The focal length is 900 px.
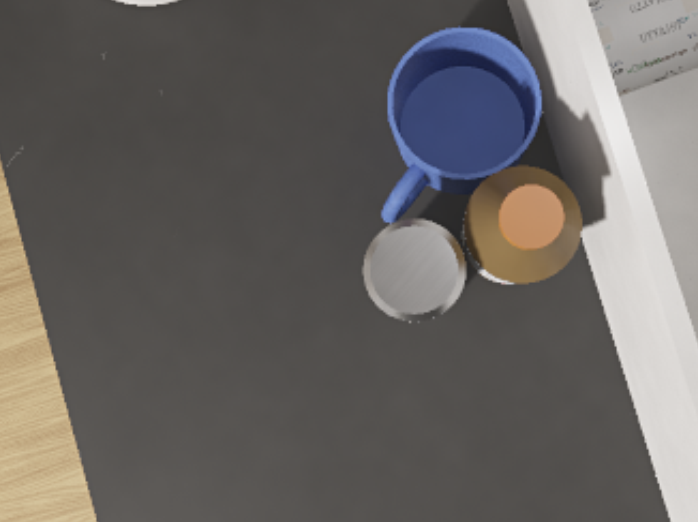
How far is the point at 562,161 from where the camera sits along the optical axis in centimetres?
56.9

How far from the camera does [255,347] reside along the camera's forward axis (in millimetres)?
605

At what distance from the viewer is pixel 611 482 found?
1.891 feet

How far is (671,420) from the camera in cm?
47.1

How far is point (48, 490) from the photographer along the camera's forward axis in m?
1.337
